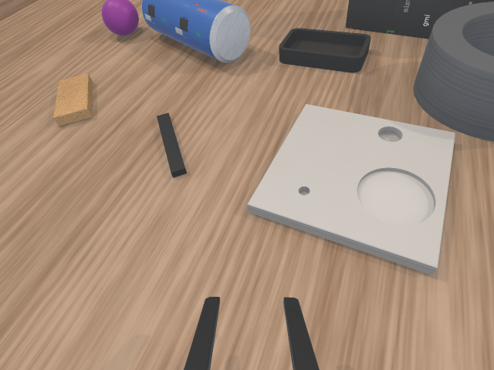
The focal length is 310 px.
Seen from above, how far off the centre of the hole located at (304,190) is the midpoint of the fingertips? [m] Approx. 0.08 m.
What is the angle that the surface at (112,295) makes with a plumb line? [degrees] Approx. 90°.
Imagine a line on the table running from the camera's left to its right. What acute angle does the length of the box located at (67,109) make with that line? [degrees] Approx. 72°.
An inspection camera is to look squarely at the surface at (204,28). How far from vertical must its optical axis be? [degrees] Approx. 60°.
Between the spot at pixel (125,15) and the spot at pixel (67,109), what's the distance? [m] Approx. 0.16 m.
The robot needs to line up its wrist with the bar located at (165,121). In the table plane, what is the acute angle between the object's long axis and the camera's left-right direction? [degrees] Approx. 71°.
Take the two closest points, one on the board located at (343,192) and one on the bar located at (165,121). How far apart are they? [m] Approx. 0.06 m.
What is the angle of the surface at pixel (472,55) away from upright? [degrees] Approx. 90°.
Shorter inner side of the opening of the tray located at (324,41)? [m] Approx. 0.04 m.
